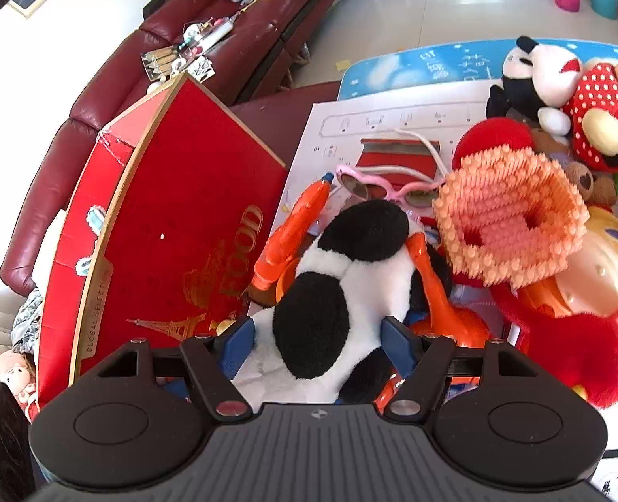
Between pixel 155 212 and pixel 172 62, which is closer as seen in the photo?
pixel 155 212

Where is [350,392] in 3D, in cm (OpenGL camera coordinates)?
(2.1, -7.2, -13.8)

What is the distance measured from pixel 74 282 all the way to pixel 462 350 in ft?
1.656

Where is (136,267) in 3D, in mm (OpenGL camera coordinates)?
(-156, -14, -236)

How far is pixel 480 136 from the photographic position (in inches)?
8.32

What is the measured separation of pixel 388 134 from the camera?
0.339 meters

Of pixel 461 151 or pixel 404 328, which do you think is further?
pixel 461 151

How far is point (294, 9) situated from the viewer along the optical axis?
1.202 metres

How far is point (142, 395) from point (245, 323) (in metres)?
0.066

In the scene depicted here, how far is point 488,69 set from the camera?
293 millimetres

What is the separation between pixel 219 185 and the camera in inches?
12.19

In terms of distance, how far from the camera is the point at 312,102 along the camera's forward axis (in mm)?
509

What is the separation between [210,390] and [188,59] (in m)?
1.591

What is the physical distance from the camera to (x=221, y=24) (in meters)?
1.173

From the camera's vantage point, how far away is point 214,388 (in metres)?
0.064

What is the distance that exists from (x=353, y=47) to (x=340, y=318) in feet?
5.263

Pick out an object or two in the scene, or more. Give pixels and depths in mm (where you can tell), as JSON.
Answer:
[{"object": "black-and-white plush panda", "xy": [335, 296]}, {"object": "peach bristly toy", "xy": [509, 217]}, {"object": "red box", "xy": [173, 241], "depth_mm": 269}, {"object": "maroon sofa", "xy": [94, 114], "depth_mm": 1102}, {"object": "Mickey plush", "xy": [544, 91], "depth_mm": 174}]

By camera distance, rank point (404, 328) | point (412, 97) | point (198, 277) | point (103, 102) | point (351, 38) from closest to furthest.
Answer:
1. point (404, 328)
2. point (198, 277)
3. point (412, 97)
4. point (103, 102)
5. point (351, 38)
